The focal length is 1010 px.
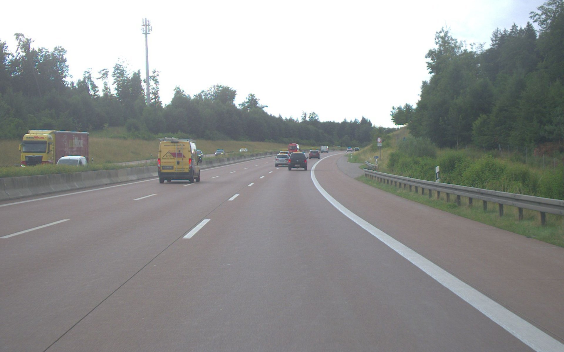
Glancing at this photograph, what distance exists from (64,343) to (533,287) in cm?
619

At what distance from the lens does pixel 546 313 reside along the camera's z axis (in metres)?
10.0

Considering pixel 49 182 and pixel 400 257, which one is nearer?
pixel 400 257

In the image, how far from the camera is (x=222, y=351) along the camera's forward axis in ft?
26.2

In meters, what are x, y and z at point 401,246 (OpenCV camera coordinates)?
(2.15, 1.30, 17.78)

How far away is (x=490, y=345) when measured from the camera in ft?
27.4

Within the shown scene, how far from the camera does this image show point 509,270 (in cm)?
1395

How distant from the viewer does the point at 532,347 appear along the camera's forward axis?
27.1 feet

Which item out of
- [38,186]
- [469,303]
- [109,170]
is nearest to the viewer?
[469,303]

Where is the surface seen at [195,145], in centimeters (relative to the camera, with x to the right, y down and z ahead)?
(-478, -154, 5707)

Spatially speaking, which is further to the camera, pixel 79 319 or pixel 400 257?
pixel 400 257

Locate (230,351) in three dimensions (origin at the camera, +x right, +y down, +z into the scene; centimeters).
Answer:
(-39, 141, 798)

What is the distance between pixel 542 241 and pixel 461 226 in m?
4.36

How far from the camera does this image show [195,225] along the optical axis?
22.7 m

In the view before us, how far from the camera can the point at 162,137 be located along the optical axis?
187ft

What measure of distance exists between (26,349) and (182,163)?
49.1 metres

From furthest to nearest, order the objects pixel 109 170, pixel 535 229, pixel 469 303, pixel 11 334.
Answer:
pixel 109 170 → pixel 535 229 → pixel 469 303 → pixel 11 334

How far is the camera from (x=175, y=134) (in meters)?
57.0

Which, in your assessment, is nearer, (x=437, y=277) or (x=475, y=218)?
(x=437, y=277)

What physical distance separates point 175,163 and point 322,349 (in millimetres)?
49351

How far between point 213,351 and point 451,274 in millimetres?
6216

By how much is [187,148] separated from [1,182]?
22.1m

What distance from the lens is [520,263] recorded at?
14832 mm
